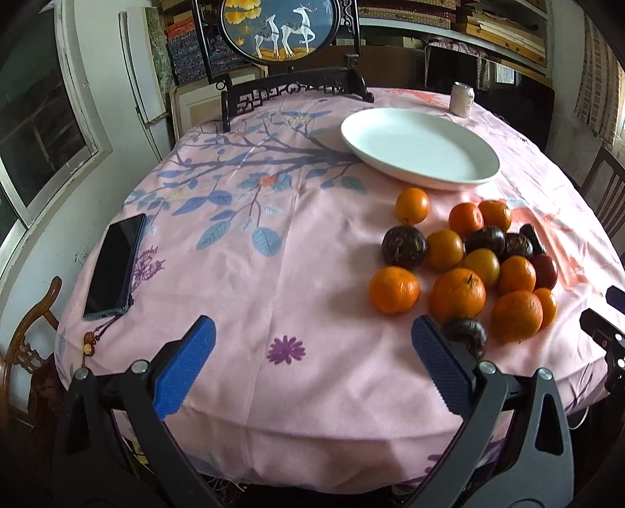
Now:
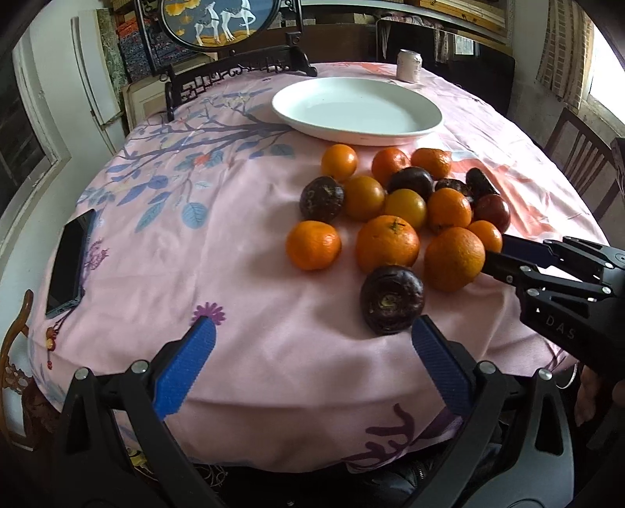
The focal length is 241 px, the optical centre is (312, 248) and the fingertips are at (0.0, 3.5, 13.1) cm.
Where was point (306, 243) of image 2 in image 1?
[393, 291]
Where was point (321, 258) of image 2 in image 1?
[404, 305]
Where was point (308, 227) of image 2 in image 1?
[394, 275]
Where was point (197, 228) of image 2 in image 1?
[270, 257]
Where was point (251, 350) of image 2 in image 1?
[337, 388]
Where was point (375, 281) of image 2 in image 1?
[451, 331]
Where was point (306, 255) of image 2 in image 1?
[391, 301]
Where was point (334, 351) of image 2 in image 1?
[412, 390]
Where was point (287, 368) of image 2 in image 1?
[371, 405]
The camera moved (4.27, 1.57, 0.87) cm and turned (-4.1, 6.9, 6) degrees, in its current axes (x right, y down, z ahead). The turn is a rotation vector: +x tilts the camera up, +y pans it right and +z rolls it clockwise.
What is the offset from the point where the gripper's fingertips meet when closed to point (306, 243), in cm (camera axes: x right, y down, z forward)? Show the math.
Same point in image 1: (393, 291)
Lens distortion: too large to triangulate
Depth ≈ 15.4 cm
Right of the camera = (x - centre x) × depth / focal length = (306 - 312) × 15.4 / 241 = -0.4 cm
Down from the camera = (y - centre y) × depth / focal length = (243 - 248) × 15.4 / 241 = -0.3 cm
Offset = (right, down, depth) - fingertips = (-0.4, -0.3, 15.4) - (0.0, 3.5, 13.1) = (-0.4, -3.8, 2.3) cm
Would the fingertips close on that exact spot? no
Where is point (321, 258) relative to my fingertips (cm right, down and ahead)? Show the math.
Same point in image 1: (404, 305)
Lens distortion: too large to triangulate
Depth ≈ 15.6 cm
Right of the camera = (x - centre x) × depth / focal length = (321 - 312) × 15.6 / 241 = 0.6 cm
Down from the camera = (y - centre y) × depth / focal length = (258 - 248) × 15.6 / 241 = 0.6 cm
Offset = (right, down, depth) - fingertips = (0.6, 0.6, 15.6) - (0.0, 3.5, 13.1) = (0.6, -2.9, 2.5) cm
Would the fingertips close on that exact spot? no
